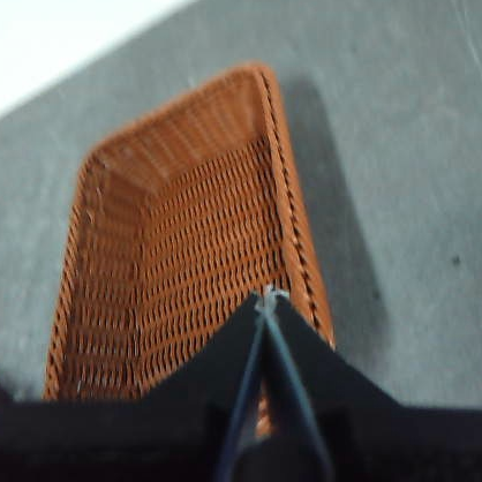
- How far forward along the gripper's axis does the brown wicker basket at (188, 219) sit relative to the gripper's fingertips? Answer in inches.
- Roughly 11.0 in.
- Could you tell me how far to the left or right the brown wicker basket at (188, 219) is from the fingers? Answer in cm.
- For the brown wicker basket at (188, 219): 6.7 cm to the left.
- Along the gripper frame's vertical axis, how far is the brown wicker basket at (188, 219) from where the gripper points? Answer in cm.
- The gripper's vertical error to the brown wicker basket at (188, 219), expressed in its own frame, is 9.5 cm down.
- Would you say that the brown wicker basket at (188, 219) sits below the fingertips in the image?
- No.
